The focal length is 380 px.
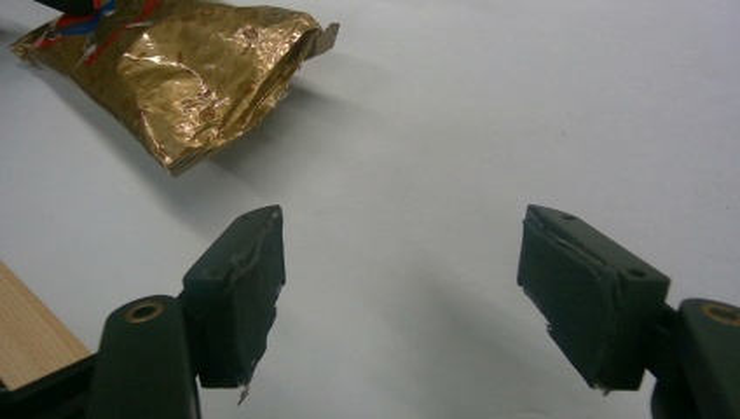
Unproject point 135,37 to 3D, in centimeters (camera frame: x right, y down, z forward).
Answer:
(-10.3, -7.6, 16.6)

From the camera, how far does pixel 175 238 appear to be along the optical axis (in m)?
0.156

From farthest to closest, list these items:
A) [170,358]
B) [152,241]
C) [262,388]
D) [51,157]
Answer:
[51,157] > [152,241] > [262,388] > [170,358]

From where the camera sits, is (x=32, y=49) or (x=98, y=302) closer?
(x=98, y=302)

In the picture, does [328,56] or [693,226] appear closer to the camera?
[693,226]

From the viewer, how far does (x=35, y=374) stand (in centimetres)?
13.4

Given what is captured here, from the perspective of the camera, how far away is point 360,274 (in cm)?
14.3

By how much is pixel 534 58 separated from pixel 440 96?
0.054 meters

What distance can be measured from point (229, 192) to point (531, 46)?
0.540 feet

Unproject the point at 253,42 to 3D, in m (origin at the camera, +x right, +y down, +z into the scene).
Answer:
(-0.048, -0.069, 0.156)

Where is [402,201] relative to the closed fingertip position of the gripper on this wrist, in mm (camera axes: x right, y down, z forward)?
(5, -10, 44)

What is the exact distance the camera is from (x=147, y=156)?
178 mm

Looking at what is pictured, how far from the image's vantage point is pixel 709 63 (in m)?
0.180

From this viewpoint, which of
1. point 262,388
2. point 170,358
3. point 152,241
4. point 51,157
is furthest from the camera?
point 51,157

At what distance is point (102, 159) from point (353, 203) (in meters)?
0.124

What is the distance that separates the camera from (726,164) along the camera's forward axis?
15.4cm

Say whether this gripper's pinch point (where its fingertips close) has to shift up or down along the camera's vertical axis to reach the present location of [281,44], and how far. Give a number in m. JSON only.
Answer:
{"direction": "up", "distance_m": 0.074}

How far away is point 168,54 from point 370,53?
9.5cm

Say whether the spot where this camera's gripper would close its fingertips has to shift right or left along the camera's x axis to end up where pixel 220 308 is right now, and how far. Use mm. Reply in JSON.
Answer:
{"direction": "left", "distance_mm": 34}

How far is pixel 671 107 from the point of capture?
0.555 ft

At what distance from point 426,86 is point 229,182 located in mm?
103

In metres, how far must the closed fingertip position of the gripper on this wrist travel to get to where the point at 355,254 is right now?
0.039

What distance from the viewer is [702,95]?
0.171 metres

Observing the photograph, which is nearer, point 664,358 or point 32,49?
point 664,358

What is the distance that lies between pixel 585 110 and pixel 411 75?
0.082m

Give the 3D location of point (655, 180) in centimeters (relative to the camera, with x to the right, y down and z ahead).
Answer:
(11.6, -1.2, 15.2)

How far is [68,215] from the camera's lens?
166 mm
